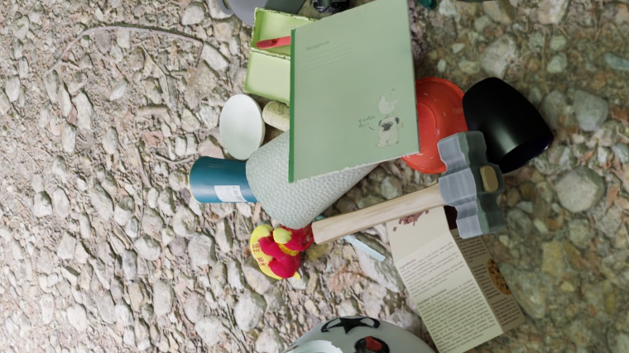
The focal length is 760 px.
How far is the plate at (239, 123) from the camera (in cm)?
120.7
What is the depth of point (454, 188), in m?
0.949
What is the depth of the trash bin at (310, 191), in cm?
106.6
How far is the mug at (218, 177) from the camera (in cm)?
120.5
